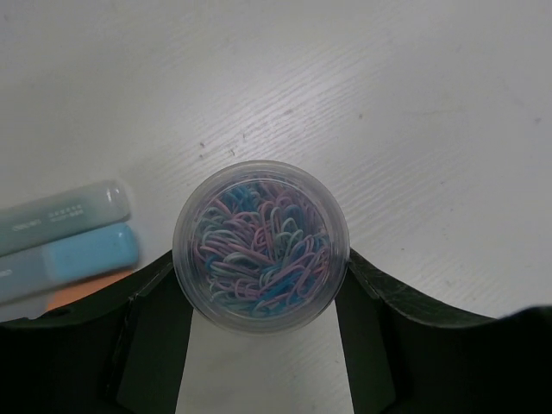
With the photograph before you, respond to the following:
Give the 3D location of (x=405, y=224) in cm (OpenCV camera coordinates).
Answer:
(8.0, 0.8, 21.2)

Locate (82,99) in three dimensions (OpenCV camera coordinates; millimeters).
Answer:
(-117, -67, 200)

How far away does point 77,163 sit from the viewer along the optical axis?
197 millimetres

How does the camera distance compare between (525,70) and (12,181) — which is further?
(525,70)

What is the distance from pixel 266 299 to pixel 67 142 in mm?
159

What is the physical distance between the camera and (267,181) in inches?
4.97

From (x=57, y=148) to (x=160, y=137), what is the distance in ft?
0.197

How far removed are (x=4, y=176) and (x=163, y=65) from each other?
112 millimetres

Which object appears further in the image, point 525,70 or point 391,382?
point 525,70

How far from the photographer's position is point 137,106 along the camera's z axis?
7.97 inches

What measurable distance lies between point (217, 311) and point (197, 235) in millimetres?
28

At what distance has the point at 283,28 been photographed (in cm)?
21.5

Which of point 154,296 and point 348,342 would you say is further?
point 348,342

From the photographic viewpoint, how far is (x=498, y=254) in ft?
0.709

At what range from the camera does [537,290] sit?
217 millimetres

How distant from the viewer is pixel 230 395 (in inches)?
7.66

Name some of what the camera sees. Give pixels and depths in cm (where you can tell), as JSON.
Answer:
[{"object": "clear round tub", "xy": [260, 246]}, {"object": "light blue bar", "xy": [82, 256], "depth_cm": 17.7}, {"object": "grey-green bar", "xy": [65, 216], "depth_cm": 18.0}, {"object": "orange bar", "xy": [85, 291]}]

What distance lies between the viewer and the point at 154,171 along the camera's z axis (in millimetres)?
200
